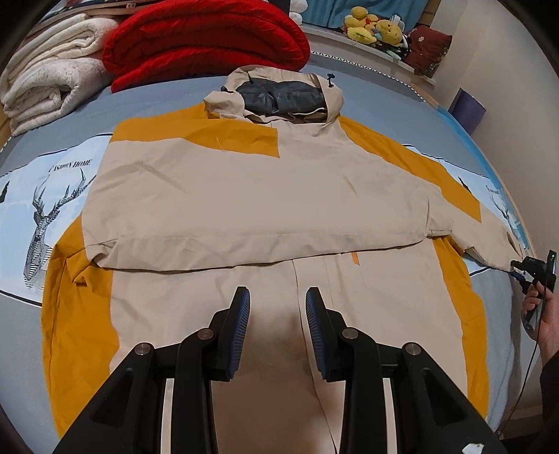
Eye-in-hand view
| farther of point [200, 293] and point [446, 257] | point [446, 257] |
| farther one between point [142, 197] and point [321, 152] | point [321, 152] |
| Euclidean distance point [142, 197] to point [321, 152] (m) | 0.26 |
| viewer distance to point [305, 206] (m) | 0.25 |
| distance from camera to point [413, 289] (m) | 0.23 |
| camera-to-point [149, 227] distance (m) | 0.19 |
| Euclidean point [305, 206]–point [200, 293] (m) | 0.15 |
